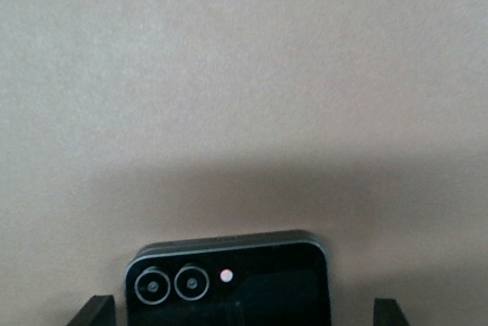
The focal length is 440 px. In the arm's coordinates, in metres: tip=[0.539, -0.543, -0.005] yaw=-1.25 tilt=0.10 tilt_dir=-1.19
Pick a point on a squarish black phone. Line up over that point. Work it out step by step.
Squarish black phone: at (232, 324)
Where the gripper would land: (245, 307)
Offset right in the image ~ -0.005 m
Offset up in the image ~ 0.002 m
Image right, in the arm's axes = (cos(yaw), sin(yaw)) = (cos(-1.25), sin(-1.25)) = (0.315, -0.949)
Image up, in the arm's axes = (-sin(yaw), cos(yaw)) = (0.949, 0.315)
Move = offset right * image right + offset up * image up = -0.005 * (0.315, -0.949) + 0.002 * (0.949, 0.315) = (0.000, 0.005) m
Goal = tip + move = (0.539, -0.543) + (0.000, 0.005) = (0.539, -0.538) m
Length of the move = sqrt(0.000**2 + 0.005**2) = 0.005 m
Already lined up (within 0.02 m)? 0.005 < 0.02, so yes
